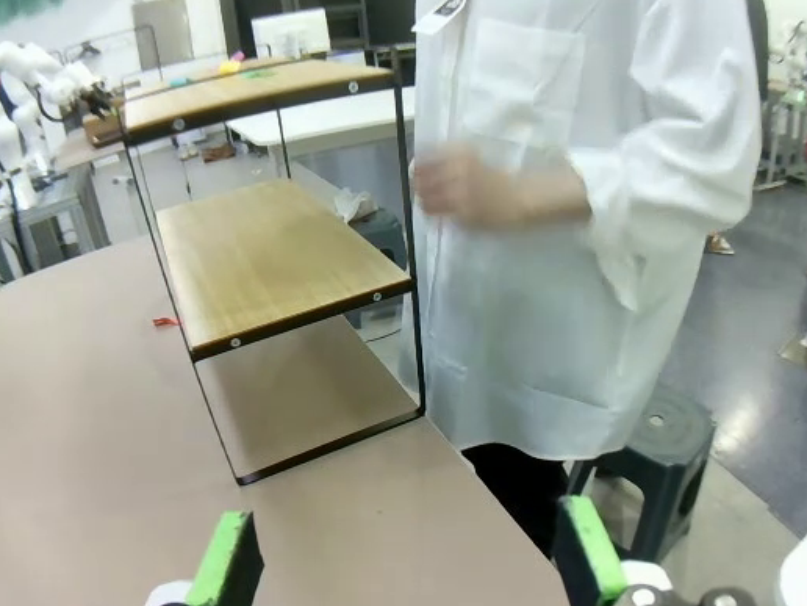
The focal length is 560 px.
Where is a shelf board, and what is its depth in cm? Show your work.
Pixel: (263, 262)
Edges: (173, 288), (351, 229)
Size in pixels = √((351 − 173)² + (288 − 229)²) = 188 px
Physical size ≈ 19.6 cm
Depth = focal length × physical size ÷ size in pixels = 560 × 19.6 ÷ 188 = 58.4 cm
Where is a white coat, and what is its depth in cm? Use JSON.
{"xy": [613, 68], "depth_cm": 47.1}
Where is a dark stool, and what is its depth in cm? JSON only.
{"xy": [667, 454], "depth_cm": 106.3}
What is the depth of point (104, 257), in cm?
105.0
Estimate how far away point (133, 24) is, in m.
4.960
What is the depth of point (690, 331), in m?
2.031
